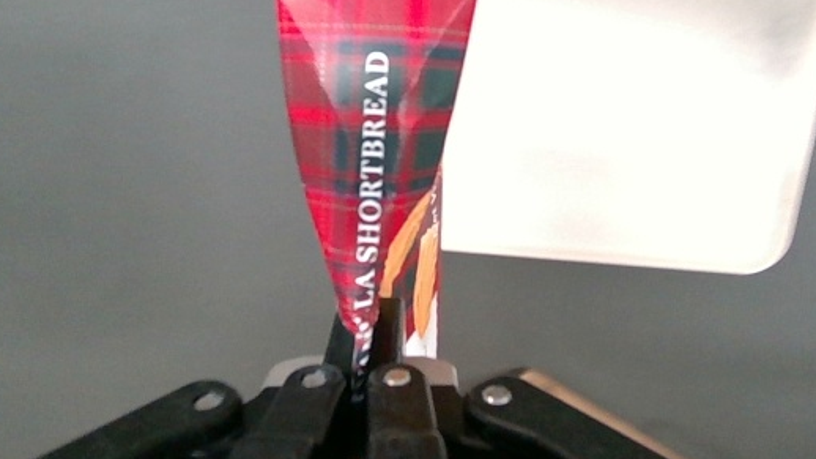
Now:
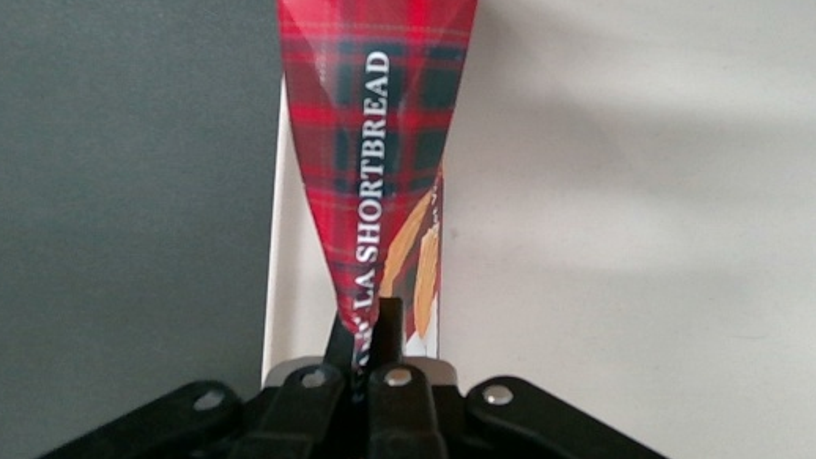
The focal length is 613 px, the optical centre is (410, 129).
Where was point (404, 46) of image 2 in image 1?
moved
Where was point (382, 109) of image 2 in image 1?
moved
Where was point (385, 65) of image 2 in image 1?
moved
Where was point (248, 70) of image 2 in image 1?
hidden
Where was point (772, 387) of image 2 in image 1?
[607, 163]
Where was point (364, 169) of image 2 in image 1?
moved
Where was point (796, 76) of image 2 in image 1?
[615, 8]
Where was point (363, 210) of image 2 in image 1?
moved
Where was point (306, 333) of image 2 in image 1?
hidden
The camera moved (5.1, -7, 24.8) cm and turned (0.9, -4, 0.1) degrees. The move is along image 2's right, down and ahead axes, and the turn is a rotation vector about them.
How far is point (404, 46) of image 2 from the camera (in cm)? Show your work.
Same point in image 1: it moved, so can't triangulate
Estimated depth ~ 11.3 cm
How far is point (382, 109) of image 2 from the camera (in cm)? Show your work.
Same point in image 1: it moved, so can't triangulate
Estimated depth ~ 11.4 cm
